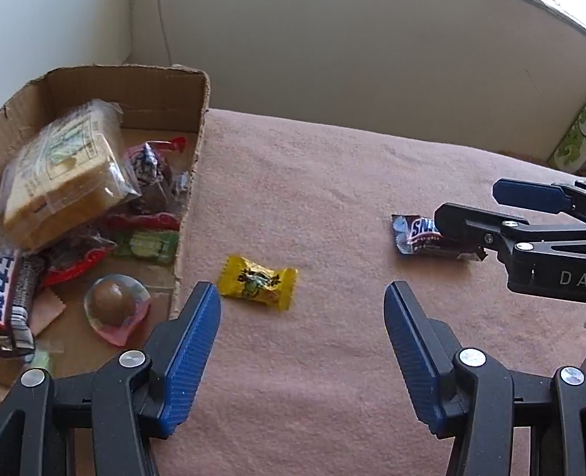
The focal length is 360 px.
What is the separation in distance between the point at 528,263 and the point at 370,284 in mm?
136

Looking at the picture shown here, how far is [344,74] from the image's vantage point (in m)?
0.684

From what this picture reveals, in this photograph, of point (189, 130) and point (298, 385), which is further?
point (189, 130)

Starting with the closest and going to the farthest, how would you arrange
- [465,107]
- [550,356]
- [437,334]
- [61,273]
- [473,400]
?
[473,400] < [437,334] < [61,273] < [550,356] < [465,107]

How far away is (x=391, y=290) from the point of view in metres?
0.113

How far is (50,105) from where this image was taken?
0.261m

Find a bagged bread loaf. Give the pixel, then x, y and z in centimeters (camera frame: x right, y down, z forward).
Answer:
[66, 177], at (-12.5, -3.0, 16.7)

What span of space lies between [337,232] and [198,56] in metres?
0.564

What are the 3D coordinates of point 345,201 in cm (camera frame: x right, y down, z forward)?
(4.3, -2.9, 28.8)

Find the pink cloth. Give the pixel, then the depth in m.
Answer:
[339,183], 0.300 m

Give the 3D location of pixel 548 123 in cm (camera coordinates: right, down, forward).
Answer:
(72.5, -30.4, 78.5)

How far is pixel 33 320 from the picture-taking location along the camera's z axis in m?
0.168

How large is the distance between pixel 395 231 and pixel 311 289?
0.089 meters

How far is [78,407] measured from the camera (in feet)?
0.221

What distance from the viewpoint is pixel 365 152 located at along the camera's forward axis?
13.09 inches

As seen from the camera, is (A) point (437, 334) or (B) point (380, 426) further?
(B) point (380, 426)

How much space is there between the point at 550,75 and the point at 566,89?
0.089m

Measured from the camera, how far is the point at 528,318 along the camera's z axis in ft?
0.801

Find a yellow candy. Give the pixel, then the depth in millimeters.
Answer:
(259,280), 223 millimeters

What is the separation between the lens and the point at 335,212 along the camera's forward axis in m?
0.279
